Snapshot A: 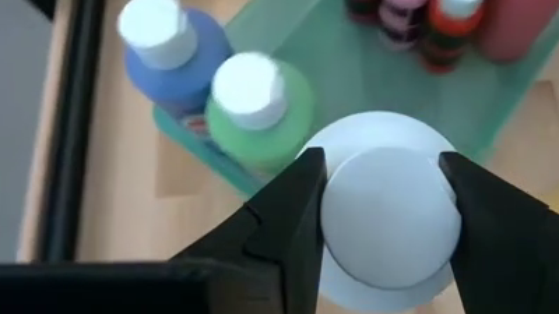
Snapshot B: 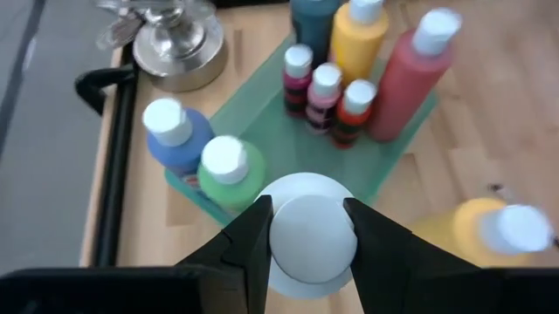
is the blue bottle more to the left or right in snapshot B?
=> Left
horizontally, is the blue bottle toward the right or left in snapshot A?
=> Left
